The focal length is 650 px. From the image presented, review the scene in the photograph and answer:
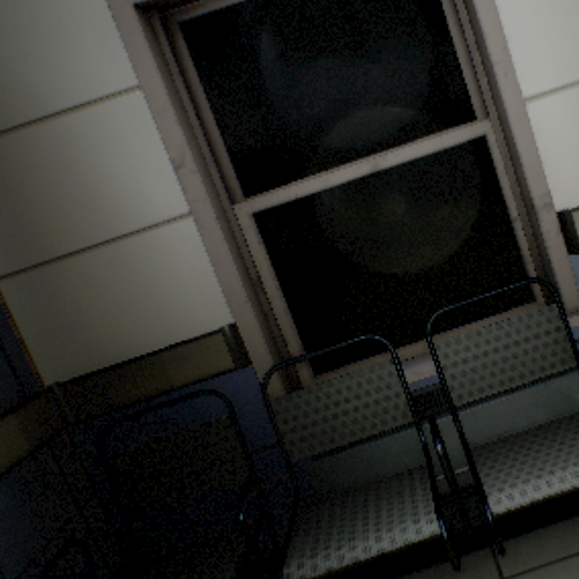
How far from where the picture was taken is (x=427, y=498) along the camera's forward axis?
2072mm

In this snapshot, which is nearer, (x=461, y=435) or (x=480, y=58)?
(x=461, y=435)

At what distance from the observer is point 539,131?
2.46 meters

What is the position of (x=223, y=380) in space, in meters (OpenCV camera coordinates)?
(-0.25, 0.38, 2.78)

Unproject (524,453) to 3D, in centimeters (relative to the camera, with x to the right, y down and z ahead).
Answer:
(80, 56, 208)

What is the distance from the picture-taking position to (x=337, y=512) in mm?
2245

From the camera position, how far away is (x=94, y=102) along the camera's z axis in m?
2.68

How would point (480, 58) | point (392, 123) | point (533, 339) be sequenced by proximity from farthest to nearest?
point (392, 123) > point (480, 58) > point (533, 339)

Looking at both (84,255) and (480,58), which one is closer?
(480,58)

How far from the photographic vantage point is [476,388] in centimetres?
241

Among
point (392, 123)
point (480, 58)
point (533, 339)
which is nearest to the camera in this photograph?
point (533, 339)

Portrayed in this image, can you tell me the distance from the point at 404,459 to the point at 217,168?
1.40 meters

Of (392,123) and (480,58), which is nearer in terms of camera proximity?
(480,58)

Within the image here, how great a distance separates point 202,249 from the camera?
2.71 m

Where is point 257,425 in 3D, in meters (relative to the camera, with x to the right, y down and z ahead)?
(-0.11, 0.57, 2.79)

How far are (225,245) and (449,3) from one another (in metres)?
1.32

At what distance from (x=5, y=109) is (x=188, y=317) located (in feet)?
3.32

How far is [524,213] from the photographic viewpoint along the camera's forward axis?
260 cm

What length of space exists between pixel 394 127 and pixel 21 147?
1427 mm

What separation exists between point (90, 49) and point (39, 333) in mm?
1109

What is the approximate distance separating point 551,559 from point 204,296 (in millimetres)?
1672

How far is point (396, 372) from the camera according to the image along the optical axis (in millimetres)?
2467

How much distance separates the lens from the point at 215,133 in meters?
2.80
